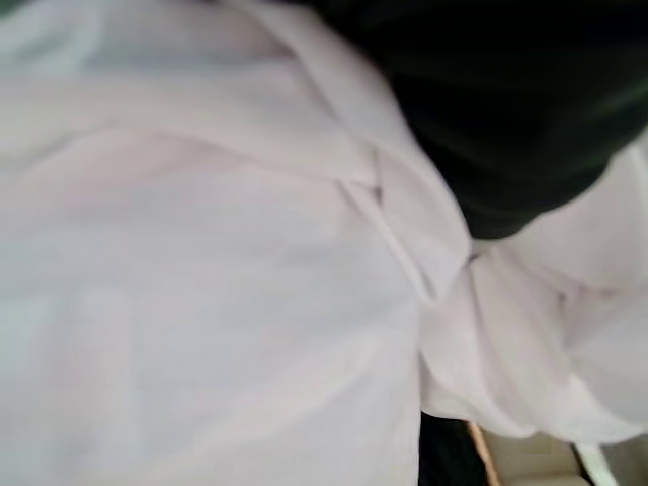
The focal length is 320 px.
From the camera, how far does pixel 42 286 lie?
0.060 metres

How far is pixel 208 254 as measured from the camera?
0.232ft

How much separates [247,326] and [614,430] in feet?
0.489

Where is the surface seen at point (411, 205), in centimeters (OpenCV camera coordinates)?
(1.9, -1.4, 7.6)

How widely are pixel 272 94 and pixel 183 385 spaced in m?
0.065

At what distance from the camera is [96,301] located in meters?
0.064

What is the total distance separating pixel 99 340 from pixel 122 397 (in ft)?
0.041

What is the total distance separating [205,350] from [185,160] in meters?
0.042

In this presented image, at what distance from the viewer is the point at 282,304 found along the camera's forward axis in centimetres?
7.5

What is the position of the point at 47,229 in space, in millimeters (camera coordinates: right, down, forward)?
(-56, -6, 61)

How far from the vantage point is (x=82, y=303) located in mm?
63

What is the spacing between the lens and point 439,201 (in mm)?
70

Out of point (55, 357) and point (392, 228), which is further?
point (392, 228)

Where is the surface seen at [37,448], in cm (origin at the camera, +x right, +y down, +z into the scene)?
(-5.6, 3.5, 5.8)

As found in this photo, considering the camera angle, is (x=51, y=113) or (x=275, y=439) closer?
(x=51, y=113)

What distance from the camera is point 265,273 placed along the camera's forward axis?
0.245 feet

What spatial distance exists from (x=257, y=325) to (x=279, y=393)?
0.059 feet

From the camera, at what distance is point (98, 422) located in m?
0.062

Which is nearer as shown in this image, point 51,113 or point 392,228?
point 51,113

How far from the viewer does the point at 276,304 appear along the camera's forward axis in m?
0.075

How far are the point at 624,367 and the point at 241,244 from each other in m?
0.121
